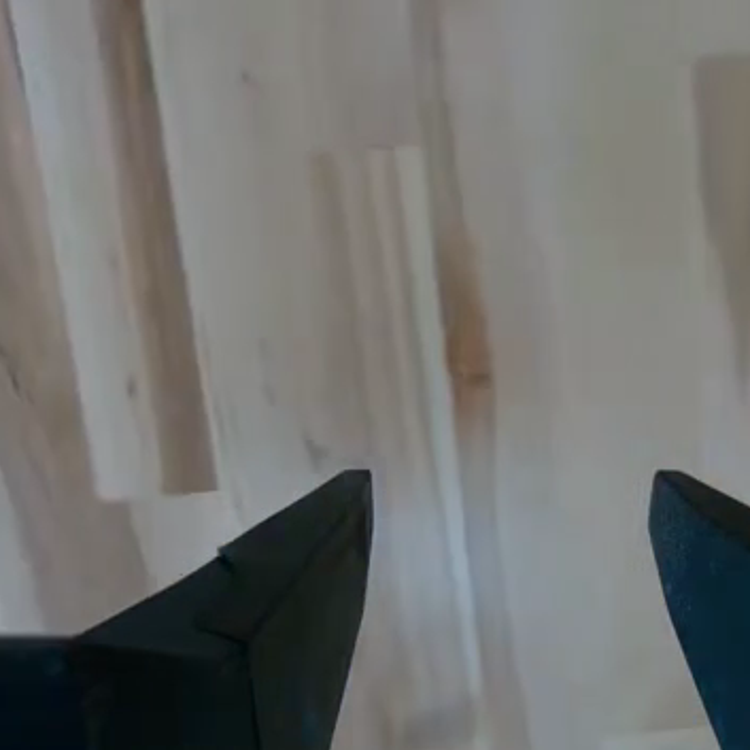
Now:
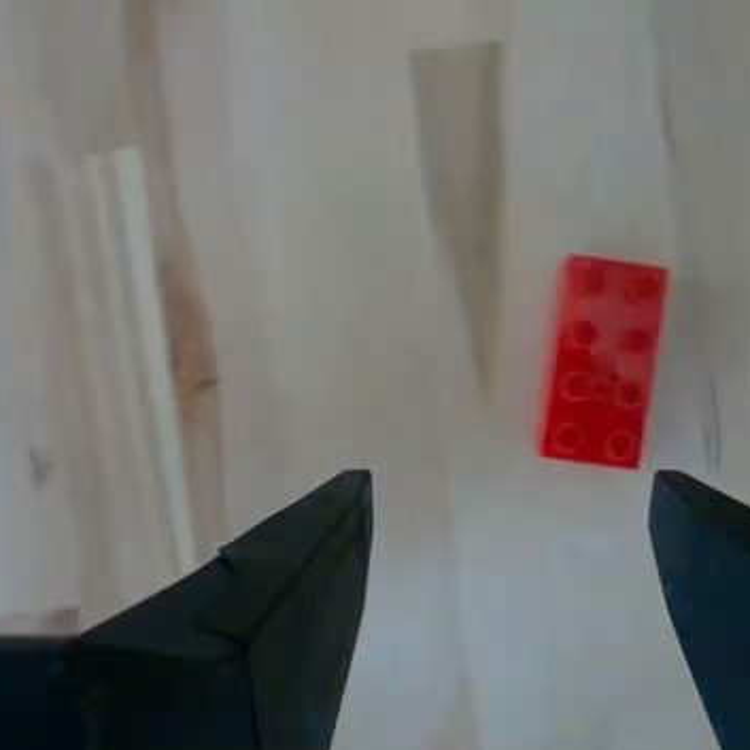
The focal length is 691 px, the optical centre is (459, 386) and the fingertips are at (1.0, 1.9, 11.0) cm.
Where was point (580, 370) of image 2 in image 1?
out of view
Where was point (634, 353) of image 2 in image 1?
out of view
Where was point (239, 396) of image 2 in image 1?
[511, 390]
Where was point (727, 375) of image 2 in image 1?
out of view
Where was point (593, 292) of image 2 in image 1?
out of view
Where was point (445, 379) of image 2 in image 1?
[702, 377]
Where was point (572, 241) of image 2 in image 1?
out of view
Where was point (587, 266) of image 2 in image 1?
out of view
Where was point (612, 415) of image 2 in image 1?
out of view
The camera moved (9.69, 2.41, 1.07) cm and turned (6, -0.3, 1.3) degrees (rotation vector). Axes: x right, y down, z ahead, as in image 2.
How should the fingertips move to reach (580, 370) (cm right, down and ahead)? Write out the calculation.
Same point in image 1: out of view, so can't triangulate
Depth by eye ≈ 21.3 cm
Right of the camera = (x - centre x) × depth / focal length = (580 - 459) × 21.3 / 691 = 3.7 cm
Down from the camera = (y - centre y) × depth / focal length = (370 - 386) × 21.3 / 691 = -0.5 cm
From the fingertips = (right, down, depth) - fingertips = (3.7, -0.5, 21.3) - (1.0, 1.9, 11.0) = (2.7, -2.4, 10.3) cm
Between the fingers? no
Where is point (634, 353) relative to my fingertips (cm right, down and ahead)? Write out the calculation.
Same point in image 1: out of view, so can't triangulate
Depth by eye ≈ 21.3 cm
Right of the camera = (x - centre x) × depth / focal length = (634 - 459) × 21.3 / 691 = 5.4 cm
Down from the camera = (y - centre y) × depth / focal length = (353 - 386) × 21.3 / 691 = -1.0 cm
From the fingertips = (right, down, depth) - fingertips = (5.4, -1.0, 21.3) - (1.0, 1.9, 11.0) = (4.4, -2.9, 10.3) cm
Between the fingers? no
